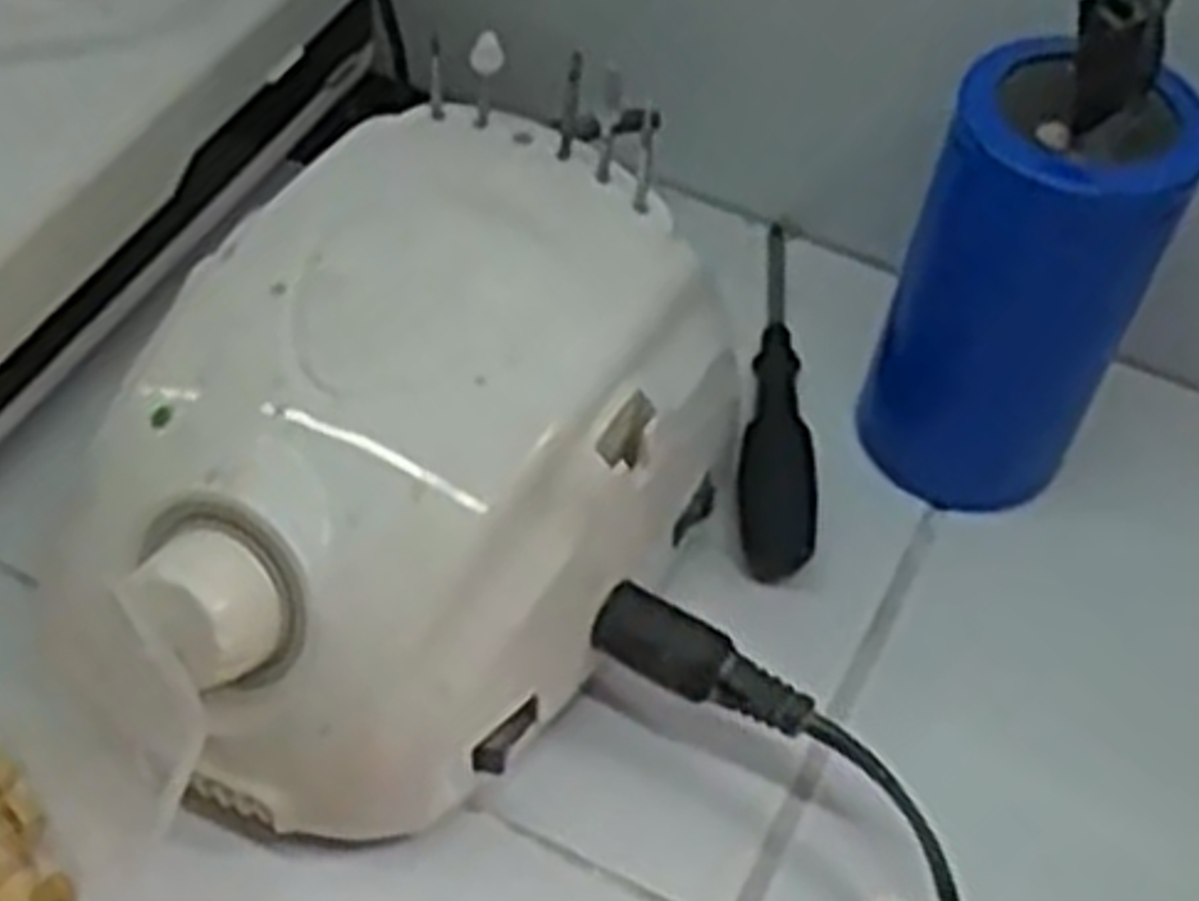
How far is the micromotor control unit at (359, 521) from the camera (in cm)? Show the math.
Edges: (649, 155), (194, 789)
True span ≈ 16.1 cm
Span in pixels = √((649 - 194)² + (789 - 155)²) = 780 px
Focal length ≈ 1770 px
Distance from the camera = focal length · true span / span in pixels = 1770 · 16.1 / 780 = 36.5 cm
